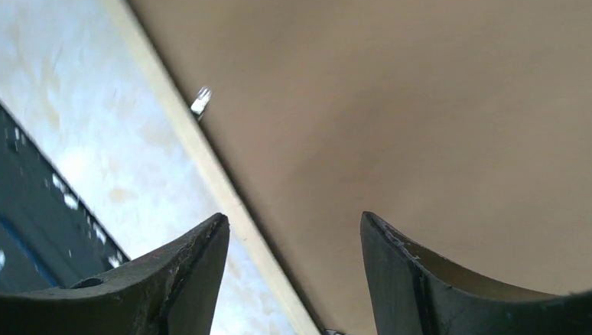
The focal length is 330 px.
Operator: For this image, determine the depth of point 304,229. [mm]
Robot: Around 218 mm.
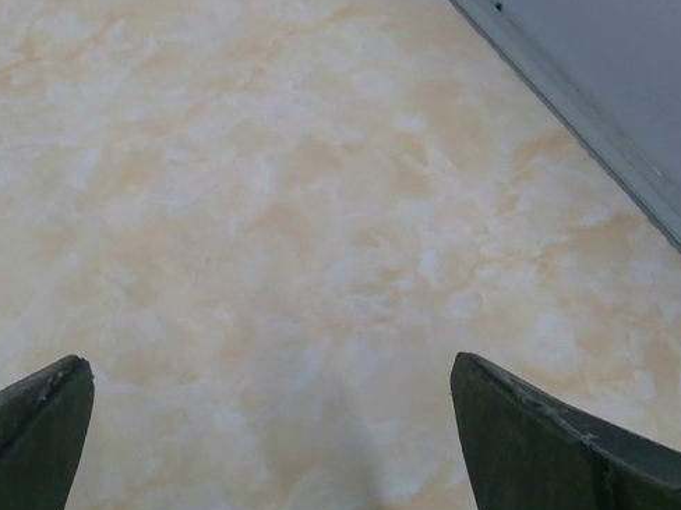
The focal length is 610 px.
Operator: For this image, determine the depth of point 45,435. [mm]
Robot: Around 113 mm.
